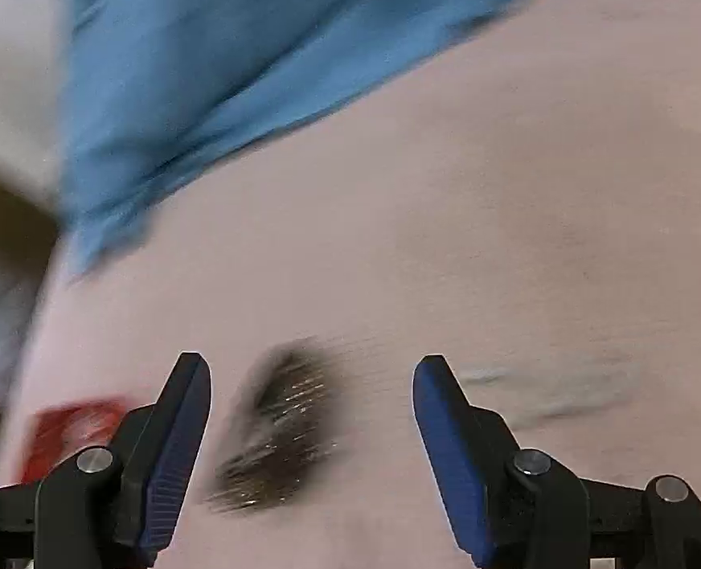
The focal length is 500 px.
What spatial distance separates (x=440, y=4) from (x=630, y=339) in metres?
0.31

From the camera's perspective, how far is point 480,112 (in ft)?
0.91

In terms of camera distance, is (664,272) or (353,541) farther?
(353,541)

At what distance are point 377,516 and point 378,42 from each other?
0.36m

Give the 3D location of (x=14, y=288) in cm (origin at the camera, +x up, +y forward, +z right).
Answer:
(-3.0, 111.0, -89.8)

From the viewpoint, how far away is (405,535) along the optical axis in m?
0.20

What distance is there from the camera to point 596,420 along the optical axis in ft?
0.54

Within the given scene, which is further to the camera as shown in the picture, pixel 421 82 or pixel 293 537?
pixel 421 82

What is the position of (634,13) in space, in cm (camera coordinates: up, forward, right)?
(14.8, 21.6, 16.7)

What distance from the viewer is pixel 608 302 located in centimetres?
18.1

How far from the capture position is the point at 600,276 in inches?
7.38

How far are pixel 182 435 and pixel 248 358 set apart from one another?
9.42 inches

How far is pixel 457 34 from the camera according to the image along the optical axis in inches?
12.84

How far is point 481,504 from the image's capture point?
0.07m

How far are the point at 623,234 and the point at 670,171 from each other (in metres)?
0.04

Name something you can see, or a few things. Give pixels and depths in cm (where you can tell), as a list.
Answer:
- bracelet (551, 388)
- clip (281, 436): 22.6 cm

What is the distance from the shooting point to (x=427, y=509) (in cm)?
19.6

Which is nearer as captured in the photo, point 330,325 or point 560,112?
point 560,112
